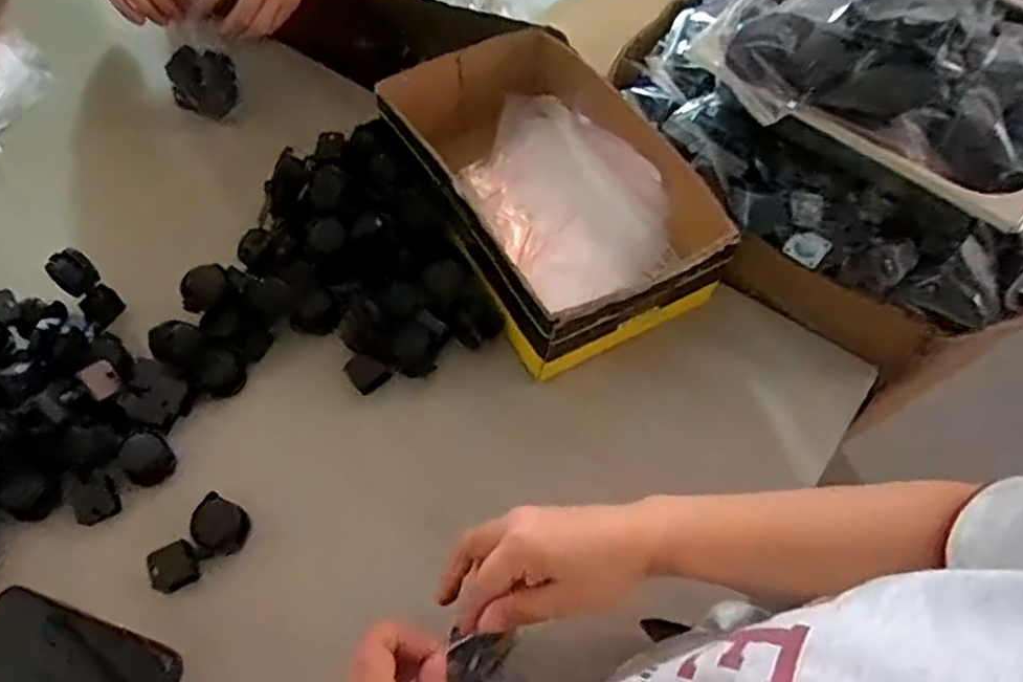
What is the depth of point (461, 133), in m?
0.71
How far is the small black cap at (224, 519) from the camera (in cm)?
61.8
